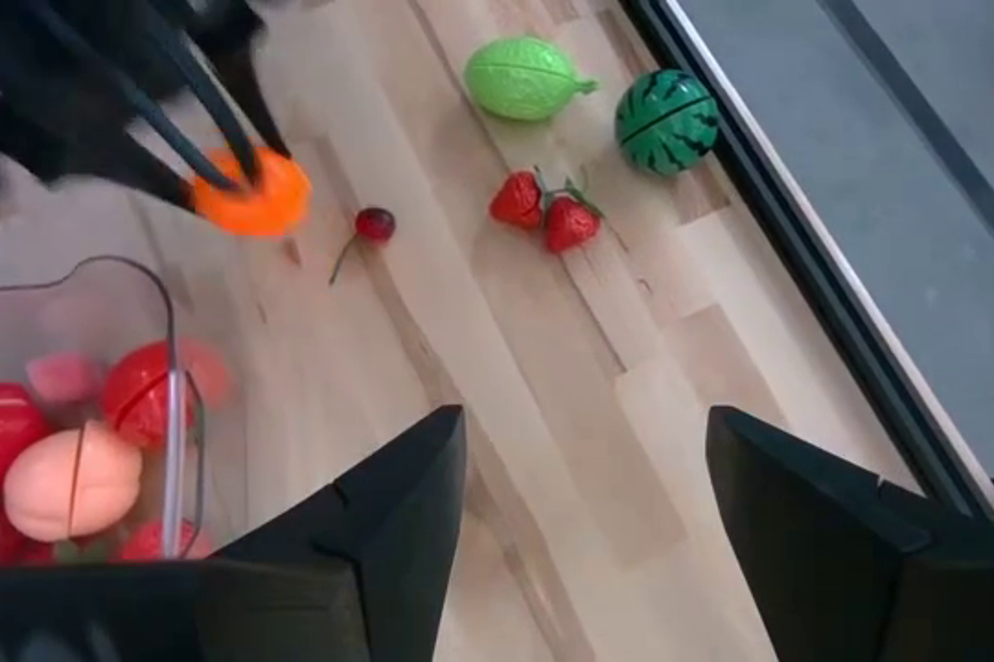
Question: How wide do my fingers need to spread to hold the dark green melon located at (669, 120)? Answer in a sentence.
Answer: The width of the dark green melon located at (669, 120) is 5.8 cm.

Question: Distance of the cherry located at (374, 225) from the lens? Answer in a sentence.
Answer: In this image, the depth of the cherry located at (374, 225) is roughly 34.8 cm.

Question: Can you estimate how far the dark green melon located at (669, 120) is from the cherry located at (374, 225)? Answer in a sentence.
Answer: The real-world distance between the cherry located at (374, 225) and the dark green melon located at (669, 120) is approximately 18.0 cm.

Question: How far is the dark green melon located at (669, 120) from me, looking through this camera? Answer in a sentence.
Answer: Measured from the camera, the dark green melon located at (669, 120) is 34.4 cm away.

